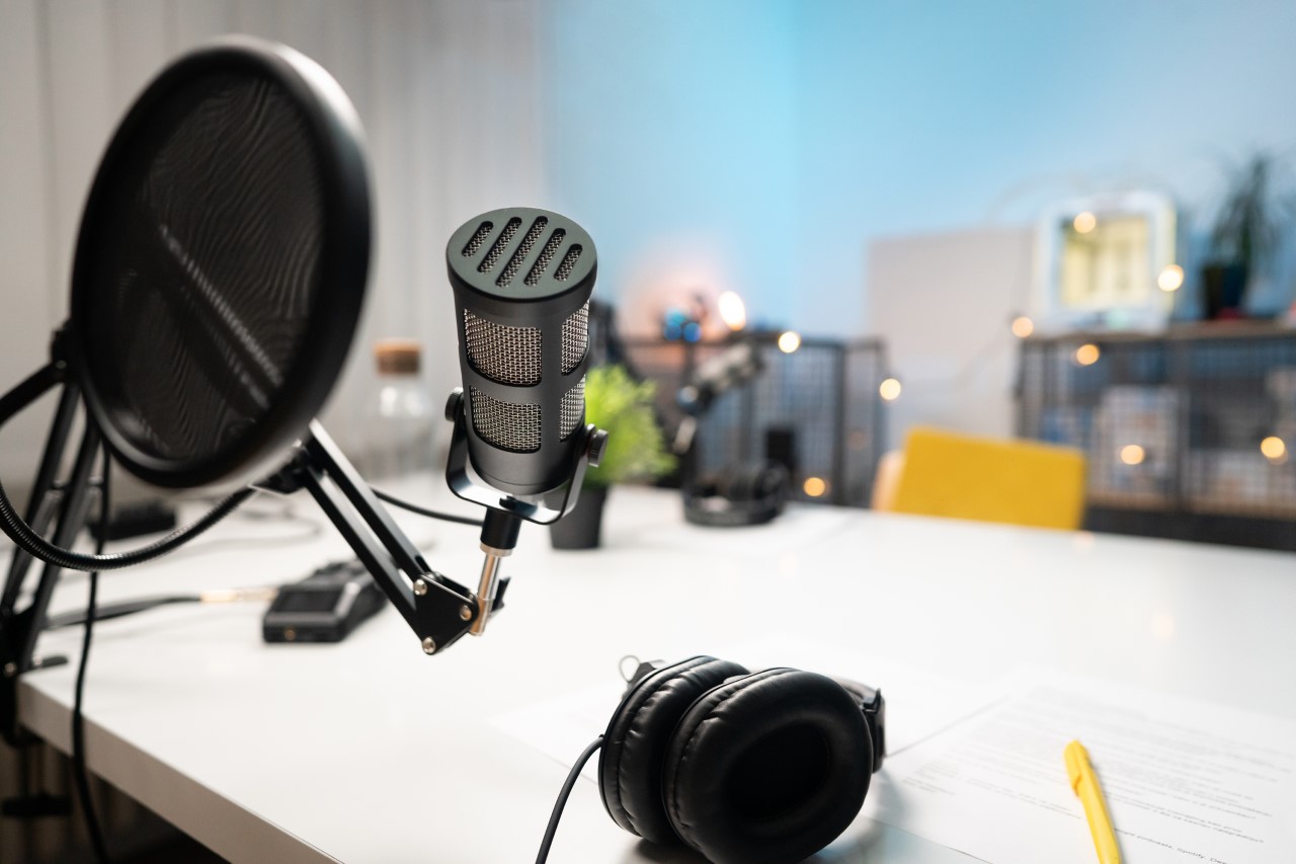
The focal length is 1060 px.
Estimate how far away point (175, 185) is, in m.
0.411
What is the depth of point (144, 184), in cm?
42.4
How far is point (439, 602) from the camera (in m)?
0.485
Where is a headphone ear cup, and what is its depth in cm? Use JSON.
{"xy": [651, 742], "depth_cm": 42.4}
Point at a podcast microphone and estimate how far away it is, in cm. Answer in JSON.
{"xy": [519, 375], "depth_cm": 44.2}
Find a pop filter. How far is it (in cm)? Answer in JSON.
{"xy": [222, 263], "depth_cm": 38.7}
